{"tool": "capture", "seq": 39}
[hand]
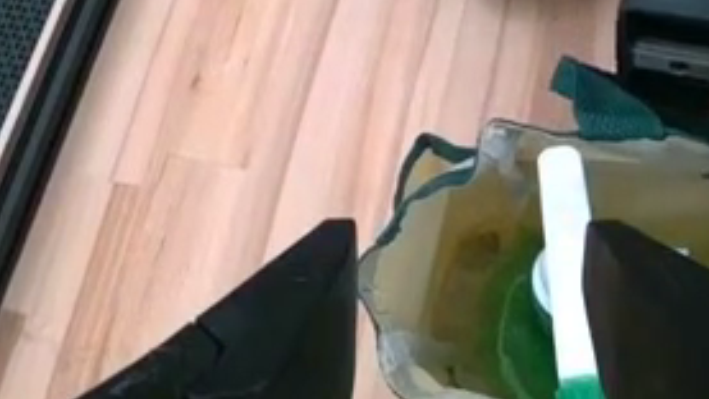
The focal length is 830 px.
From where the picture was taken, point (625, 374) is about 9.2 centimeters away.
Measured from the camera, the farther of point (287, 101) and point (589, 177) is point (287, 101).
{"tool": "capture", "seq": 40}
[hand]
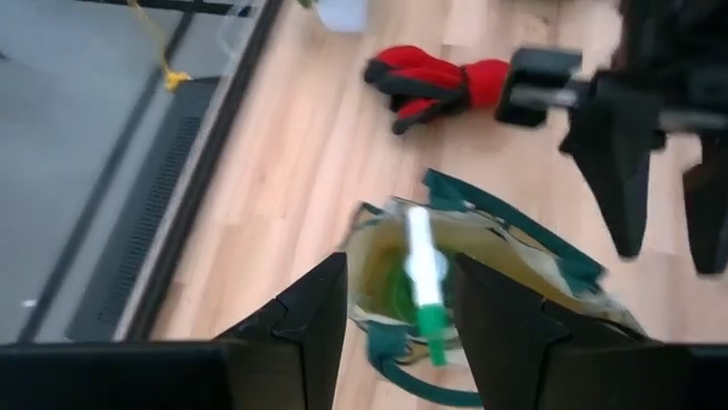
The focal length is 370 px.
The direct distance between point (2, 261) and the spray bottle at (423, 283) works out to 185.0 centimeters.
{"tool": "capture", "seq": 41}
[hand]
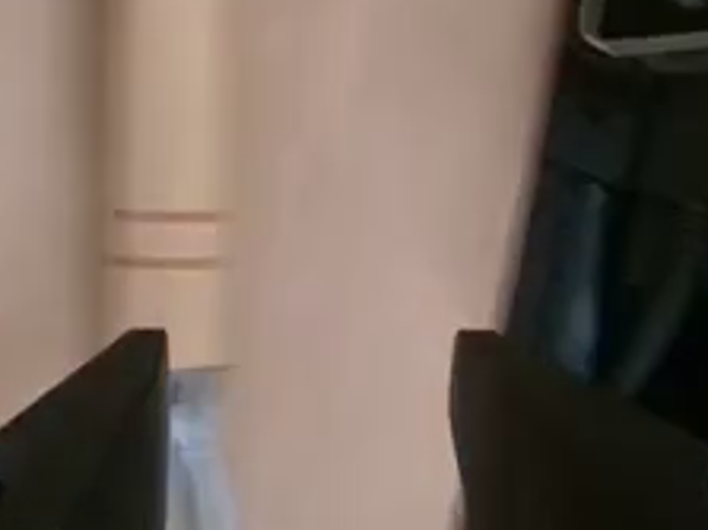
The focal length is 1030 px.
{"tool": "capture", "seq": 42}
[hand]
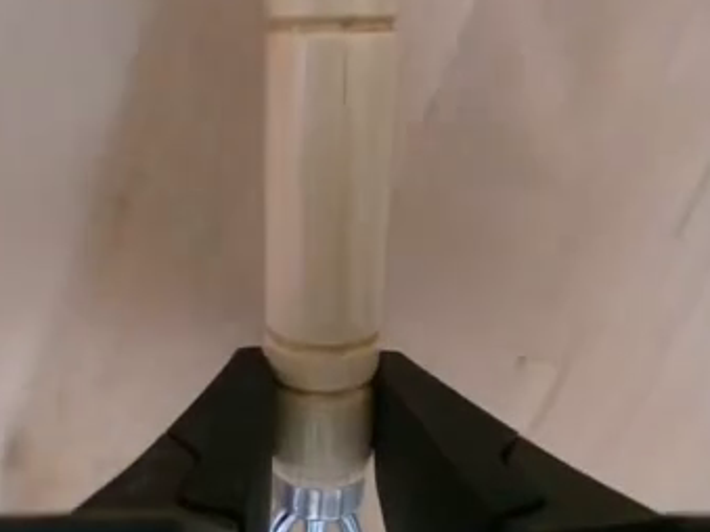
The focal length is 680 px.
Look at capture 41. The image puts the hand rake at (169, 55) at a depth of 15.9 centimeters.
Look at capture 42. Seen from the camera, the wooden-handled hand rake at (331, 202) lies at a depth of 8.9 centimeters.
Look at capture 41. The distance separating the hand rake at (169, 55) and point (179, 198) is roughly 2.3 centimeters.
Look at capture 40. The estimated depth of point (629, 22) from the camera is 21.2 centimeters.
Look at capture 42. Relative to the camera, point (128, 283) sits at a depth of 11.0 centimeters.
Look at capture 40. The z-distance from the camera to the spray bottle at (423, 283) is 21.1 centimeters.
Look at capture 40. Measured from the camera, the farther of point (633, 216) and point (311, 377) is point (633, 216).
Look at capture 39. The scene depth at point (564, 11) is 42.7 centimeters.
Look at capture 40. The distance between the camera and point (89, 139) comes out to 153.5 centimeters.
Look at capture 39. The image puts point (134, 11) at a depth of 47.8 centimeters.
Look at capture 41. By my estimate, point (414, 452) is 20.7 centimeters from the camera.
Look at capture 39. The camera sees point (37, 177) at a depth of 45.2 centimeters.
